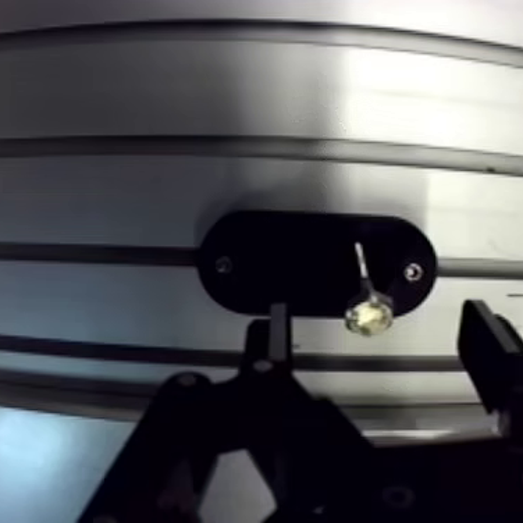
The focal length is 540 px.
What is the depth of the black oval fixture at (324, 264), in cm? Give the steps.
Physical span: about 10.5 cm
Edge pixels: (196, 261), (435, 268)
Span in pixels = sqrt((435 - 196)^2 + (268 - 261)^2) = 239 px
Depth = focal length * physical span / span in pixels = 540 * 10.5 / 239 = 23.7 cm
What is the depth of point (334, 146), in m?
0.226
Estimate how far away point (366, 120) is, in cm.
21.8
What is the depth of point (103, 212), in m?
0.229
